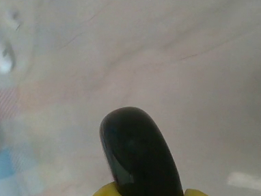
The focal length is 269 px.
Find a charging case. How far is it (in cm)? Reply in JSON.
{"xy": [138, 159], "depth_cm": 8.1}
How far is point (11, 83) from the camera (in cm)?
50.1
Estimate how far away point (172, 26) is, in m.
0.153
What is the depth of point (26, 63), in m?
0.391
